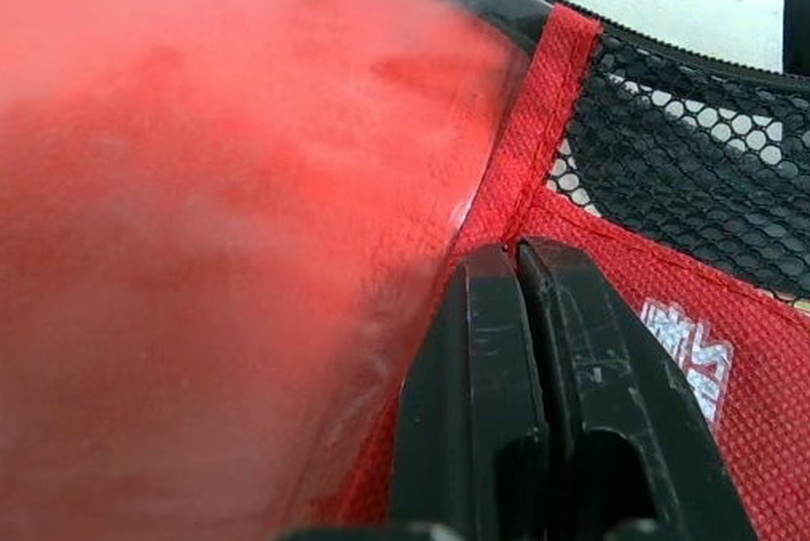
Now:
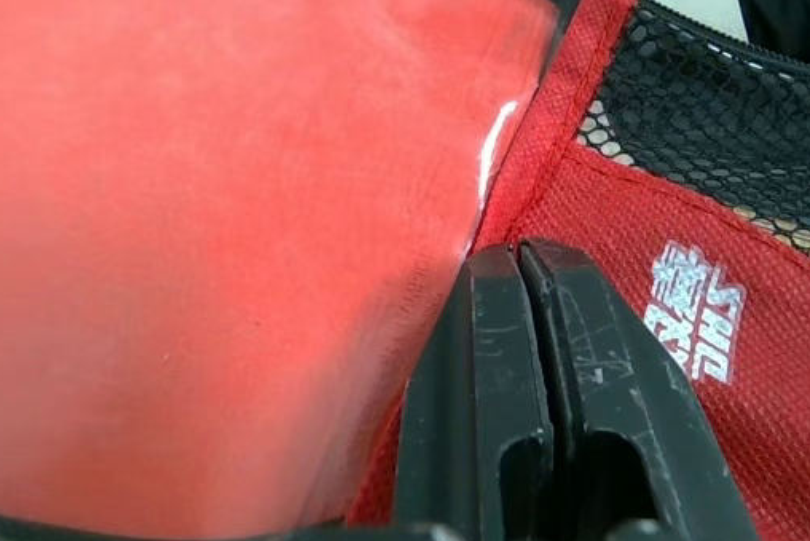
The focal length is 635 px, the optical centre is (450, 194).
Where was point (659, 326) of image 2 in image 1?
hidden
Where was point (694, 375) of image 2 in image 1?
hidden
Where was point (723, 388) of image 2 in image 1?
hidden
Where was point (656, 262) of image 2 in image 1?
hidden
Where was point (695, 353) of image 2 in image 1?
hidden
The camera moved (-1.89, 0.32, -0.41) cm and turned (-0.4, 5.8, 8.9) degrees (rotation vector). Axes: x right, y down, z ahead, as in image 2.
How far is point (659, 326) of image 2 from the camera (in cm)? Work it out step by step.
Match in image 1: hidden, so can't triangulate
Depth ~ 10.2 cm
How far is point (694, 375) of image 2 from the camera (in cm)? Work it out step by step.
Match in image 1: hidden, so can't triangulate
Depth ~ 9.8 cm
